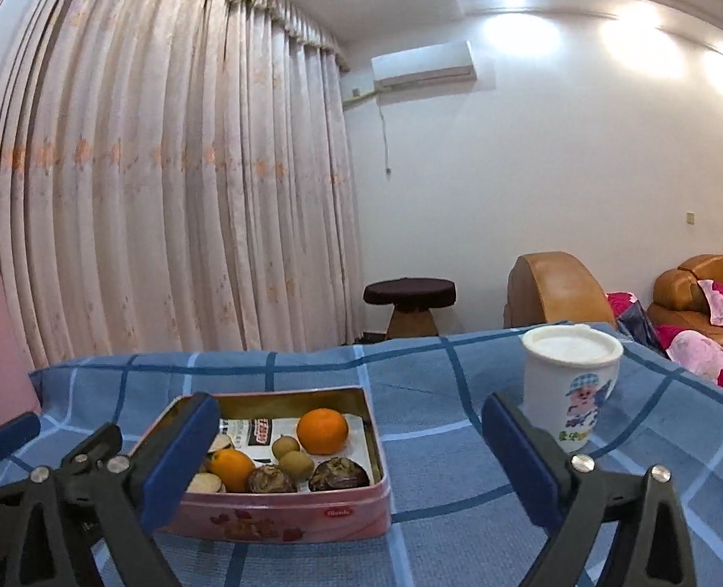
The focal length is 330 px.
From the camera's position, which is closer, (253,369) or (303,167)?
(253,369)

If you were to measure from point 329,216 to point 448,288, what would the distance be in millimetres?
965

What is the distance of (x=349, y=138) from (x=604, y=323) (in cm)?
258.4

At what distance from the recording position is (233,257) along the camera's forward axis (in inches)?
57.54

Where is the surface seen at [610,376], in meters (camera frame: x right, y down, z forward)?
(0.210, 0.067, 0.205)

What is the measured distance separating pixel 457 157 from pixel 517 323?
1365 mm

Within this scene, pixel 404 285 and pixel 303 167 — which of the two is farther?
pixel 404 285

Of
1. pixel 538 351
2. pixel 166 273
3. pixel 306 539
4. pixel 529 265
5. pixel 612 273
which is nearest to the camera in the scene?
pixel 306 539

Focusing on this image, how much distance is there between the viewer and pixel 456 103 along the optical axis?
2130mm

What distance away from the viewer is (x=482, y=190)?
2.219 metres

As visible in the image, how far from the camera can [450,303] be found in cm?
205.7

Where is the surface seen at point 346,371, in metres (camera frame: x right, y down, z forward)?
(-0.017, 0.087, 0.355)

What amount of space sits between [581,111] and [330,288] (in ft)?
7.822

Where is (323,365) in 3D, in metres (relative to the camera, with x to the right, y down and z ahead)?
(-0.043, 0.083, 0.362)

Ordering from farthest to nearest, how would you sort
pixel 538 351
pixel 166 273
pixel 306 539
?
pixel 166 273 → pixel 538 351 → pixel 306 539

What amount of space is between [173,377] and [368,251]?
238.8cm

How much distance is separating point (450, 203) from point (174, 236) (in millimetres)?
1918

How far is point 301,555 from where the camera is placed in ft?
0.513

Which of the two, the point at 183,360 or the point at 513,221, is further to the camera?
the point at 513,221

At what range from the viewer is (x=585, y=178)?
185.7 centimetres

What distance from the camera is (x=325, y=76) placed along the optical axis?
2149 millimetres

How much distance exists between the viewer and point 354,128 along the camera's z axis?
2.490 metres

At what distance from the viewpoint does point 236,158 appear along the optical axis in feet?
4.640
